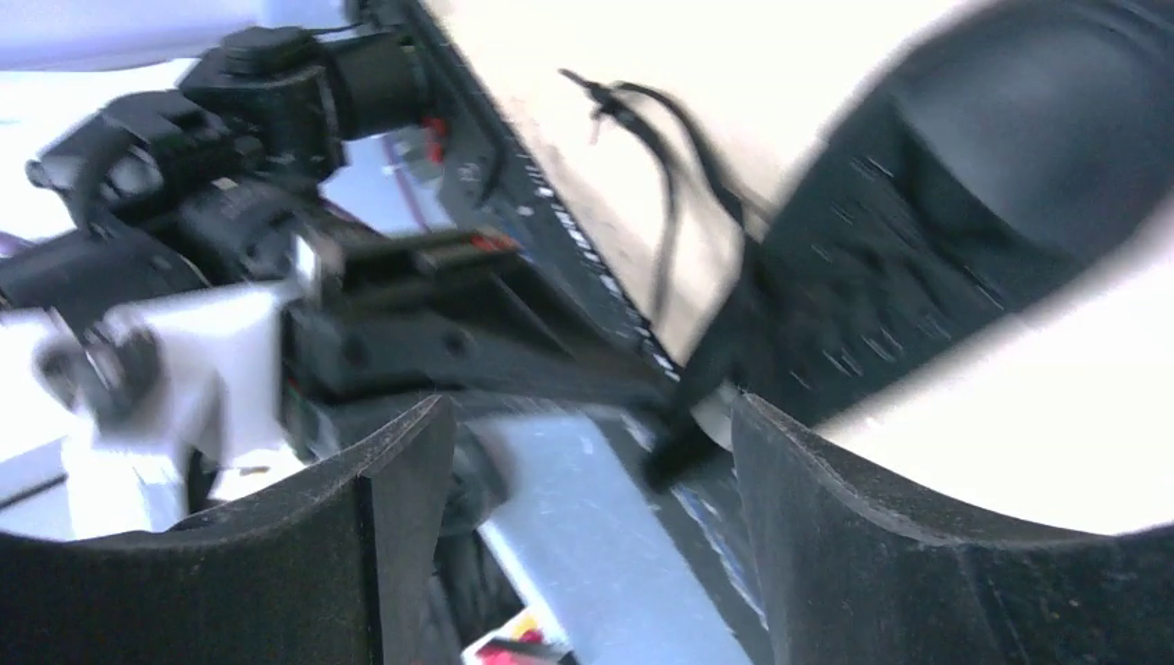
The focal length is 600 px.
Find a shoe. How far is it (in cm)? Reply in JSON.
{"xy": [991, 172], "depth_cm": 15.3}
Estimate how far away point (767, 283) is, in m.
0.230
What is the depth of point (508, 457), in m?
0.632
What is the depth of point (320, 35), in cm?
37.8
